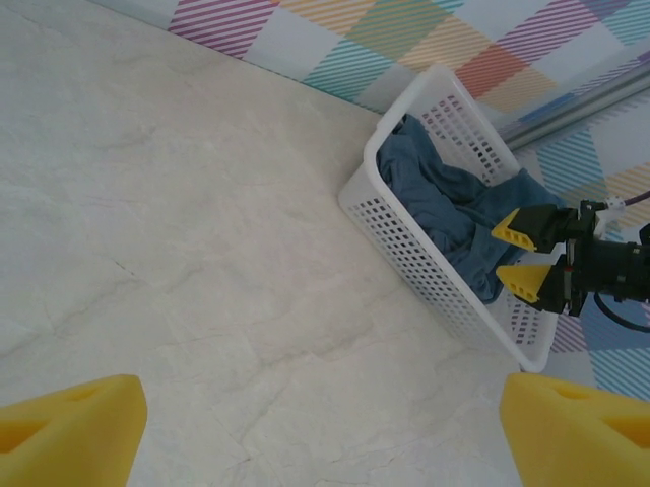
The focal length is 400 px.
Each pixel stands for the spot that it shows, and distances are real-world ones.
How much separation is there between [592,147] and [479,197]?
0.24 meters

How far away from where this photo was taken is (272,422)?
14.57 inches

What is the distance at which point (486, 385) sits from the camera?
57.4 cm

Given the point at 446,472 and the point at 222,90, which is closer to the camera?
the point at 222,90

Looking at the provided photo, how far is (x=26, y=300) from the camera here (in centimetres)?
28.5

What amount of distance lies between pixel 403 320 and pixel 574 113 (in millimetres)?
457

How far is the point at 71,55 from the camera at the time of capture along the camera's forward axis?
13.74 inches

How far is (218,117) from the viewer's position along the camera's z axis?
423mm

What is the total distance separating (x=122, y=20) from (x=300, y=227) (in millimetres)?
271

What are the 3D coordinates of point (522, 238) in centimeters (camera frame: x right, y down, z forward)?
(21.9, -0.6, 42.8)

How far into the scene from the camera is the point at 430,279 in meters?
0.47

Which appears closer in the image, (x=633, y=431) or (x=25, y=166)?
(x=633, y=431)

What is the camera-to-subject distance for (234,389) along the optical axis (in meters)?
0.36

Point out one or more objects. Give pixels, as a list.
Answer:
- white mesh basket [406, 254]

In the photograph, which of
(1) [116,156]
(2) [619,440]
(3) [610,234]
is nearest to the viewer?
(2) [619,440]

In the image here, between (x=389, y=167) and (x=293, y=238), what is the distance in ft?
0.59

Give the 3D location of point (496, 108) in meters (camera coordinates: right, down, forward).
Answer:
(0.289, -0.224, 0.647)

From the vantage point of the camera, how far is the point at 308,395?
399 millimetres
